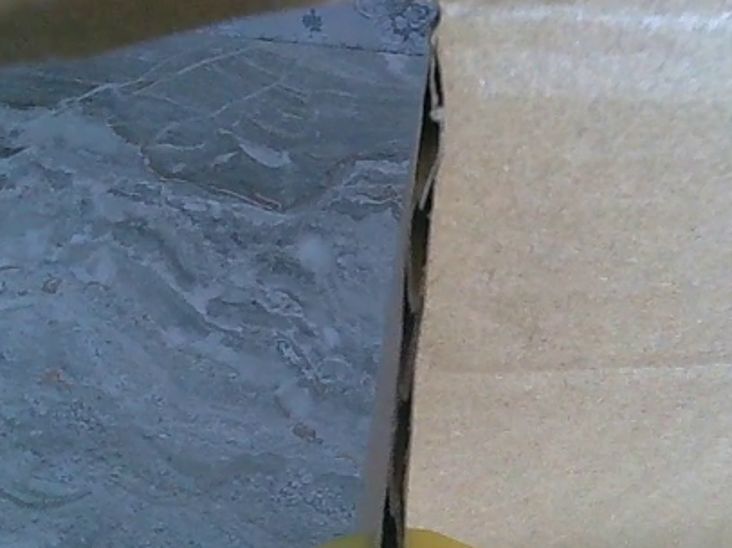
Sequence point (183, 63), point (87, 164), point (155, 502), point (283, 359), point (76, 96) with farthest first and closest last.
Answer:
point (183, 63) > point (76, 96) > point (87, 164) > point (283, 359) > point (155, 502)

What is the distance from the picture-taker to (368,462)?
0.256 metres

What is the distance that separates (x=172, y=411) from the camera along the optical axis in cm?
26.3

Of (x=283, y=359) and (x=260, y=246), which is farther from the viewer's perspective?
(x=260, y=246)

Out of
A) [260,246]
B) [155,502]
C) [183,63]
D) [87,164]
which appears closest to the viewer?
[155,502]

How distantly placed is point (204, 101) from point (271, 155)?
5.6 centimetres

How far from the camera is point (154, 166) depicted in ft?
1.145

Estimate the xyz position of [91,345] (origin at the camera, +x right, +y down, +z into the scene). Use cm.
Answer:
(-10.9, 2.8, 27.9)

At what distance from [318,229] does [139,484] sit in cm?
13.9

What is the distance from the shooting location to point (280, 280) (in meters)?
0.309

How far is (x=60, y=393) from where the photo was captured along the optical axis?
0.264 metres

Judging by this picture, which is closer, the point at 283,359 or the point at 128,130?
the point at 283,359

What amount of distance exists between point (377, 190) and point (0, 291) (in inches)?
6.86

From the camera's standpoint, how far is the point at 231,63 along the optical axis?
16.12 inches

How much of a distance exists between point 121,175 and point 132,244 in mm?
46

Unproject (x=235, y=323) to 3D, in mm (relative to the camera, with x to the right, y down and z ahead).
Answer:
(-54, 21, 292)

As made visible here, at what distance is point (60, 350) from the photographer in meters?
0.277

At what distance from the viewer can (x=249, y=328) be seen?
0.291 meters

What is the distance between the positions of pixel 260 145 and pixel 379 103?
7.4 cm

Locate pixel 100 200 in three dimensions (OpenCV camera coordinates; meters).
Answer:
(-0.123, -0.034, 0.331)

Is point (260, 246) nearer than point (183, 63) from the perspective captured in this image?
Yes

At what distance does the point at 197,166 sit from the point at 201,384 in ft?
0.412

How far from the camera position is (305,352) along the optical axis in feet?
0.936
